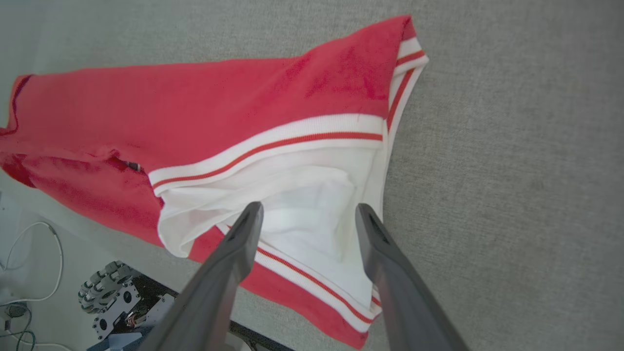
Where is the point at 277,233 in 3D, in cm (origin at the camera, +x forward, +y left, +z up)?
(14.7, 2.1, -3.5)

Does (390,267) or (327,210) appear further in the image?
(327,210)

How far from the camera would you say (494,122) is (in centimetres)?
13.1

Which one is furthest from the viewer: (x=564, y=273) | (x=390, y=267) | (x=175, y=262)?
(x=175, y=262)

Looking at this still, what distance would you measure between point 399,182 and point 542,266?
0.284ft

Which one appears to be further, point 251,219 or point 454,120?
point 454,120

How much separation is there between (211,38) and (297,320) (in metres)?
0.220

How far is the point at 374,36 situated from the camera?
4.78 inches

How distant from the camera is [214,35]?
0.184 meters

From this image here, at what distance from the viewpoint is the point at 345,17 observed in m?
0.156

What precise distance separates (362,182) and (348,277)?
5.4 cm

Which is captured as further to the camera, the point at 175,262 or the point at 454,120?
the point at 175,262

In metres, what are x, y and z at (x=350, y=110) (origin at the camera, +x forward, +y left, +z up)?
(0.124, -0.020, 0.034)

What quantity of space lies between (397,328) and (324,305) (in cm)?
9.2

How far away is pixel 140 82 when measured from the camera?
182 millimetres

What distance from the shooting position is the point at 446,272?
0.135m

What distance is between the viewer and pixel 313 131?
129 millimetres

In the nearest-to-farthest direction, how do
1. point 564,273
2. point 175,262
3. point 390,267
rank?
point 390,267 < point 564,273 < point 175,262

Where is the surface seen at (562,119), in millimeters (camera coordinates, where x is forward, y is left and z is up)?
(123, -136, 31)

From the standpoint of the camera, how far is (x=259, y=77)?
0.508 ft

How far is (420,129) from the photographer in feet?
0.460

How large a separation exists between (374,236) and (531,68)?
0.135m

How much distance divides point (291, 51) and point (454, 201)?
5.57 inches
